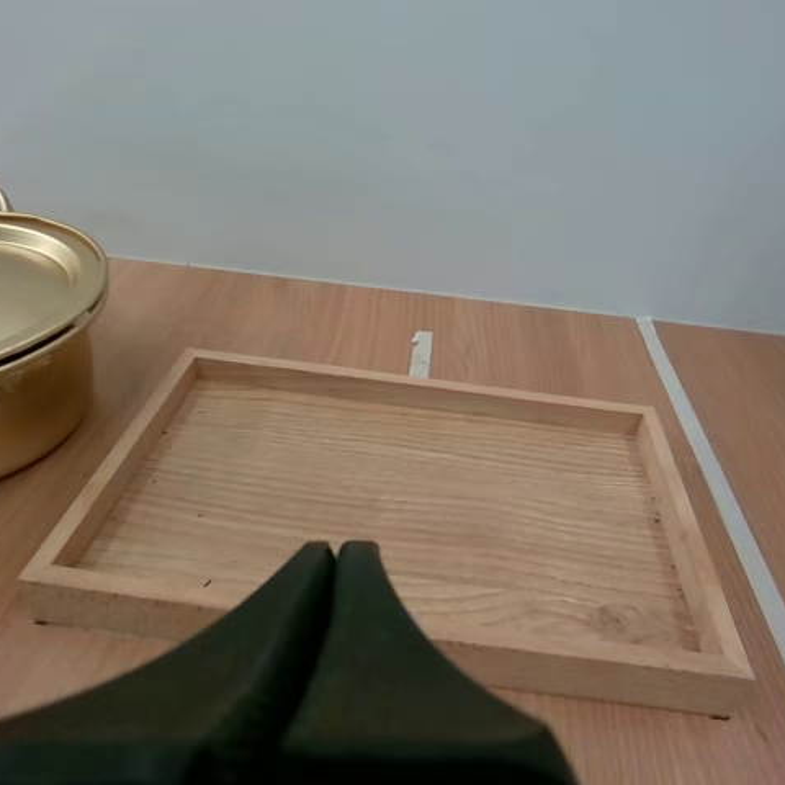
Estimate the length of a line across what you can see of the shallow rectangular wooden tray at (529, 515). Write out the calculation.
Physical size ≈ 26.1 cm
Opposite edges: (88, 485), (712, 565)
Size in pixels = sqrt((712 - 88)^2 + (565 - 485)^2) = 629 px
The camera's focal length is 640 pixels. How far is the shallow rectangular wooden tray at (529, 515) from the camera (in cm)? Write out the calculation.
Distance = focal length * physical size / size in pixels = 640 * 26.1 / 629 = 26.6 cm
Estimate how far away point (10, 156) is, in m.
0.45
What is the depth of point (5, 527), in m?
0.27
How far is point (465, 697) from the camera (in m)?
0.06
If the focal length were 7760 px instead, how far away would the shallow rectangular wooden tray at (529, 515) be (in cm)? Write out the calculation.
Distance = focal length * physical size / size in pixels = 7760 * 26.1 / 629 = 322.0 cm
